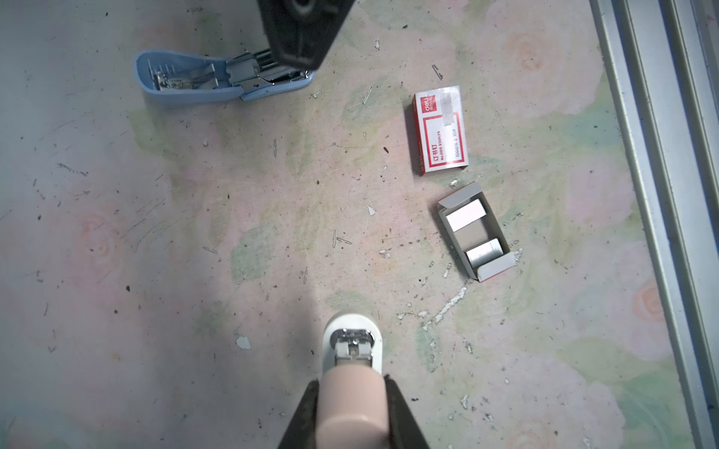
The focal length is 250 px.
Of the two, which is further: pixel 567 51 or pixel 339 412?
pixel 567 51

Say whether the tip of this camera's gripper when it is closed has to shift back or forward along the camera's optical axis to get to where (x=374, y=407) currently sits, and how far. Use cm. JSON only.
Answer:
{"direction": "back", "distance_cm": 2.2}

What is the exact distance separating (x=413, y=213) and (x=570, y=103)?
0.133 m

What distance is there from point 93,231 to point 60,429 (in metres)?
0.156

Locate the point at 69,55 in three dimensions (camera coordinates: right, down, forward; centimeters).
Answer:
(-21.9, -13.9, 19.8)

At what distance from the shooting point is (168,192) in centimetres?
19.6

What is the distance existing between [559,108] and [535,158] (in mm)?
37

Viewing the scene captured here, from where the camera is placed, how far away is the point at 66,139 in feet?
0.655

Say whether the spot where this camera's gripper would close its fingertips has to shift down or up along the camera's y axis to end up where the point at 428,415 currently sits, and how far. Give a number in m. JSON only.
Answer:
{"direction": "down", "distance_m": 0.070}

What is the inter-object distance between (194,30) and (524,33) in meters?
0.244

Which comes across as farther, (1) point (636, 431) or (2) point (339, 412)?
(1) point (636, 431)

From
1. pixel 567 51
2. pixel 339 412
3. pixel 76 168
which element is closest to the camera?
pixel 339 412

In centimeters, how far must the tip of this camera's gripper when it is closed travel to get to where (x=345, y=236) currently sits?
11.1

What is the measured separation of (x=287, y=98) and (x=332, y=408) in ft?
0.632

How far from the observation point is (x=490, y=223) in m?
0.182

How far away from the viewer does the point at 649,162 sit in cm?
17.9

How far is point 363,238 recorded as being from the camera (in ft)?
0.622

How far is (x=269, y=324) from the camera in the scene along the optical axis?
0.639 ft

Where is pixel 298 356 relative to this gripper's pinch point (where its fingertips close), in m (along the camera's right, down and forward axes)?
(-0.039, 0.029, 0.100)

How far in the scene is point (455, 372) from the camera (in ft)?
0.619

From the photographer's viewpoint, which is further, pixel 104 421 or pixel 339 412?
pixel 104 421

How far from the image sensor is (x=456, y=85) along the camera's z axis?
184 mm

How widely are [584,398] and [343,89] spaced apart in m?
0.278

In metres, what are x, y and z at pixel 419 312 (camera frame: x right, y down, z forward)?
(0.052, 0.048, 0.189)

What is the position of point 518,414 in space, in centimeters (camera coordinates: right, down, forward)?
(12.6, 11.8, 18.7)

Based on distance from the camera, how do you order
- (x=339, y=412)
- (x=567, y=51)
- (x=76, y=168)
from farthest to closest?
1. (x=76, y=168)
2. (x=567, y=51)
3. (x=339, y=412)

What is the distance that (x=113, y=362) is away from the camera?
0.202 meters
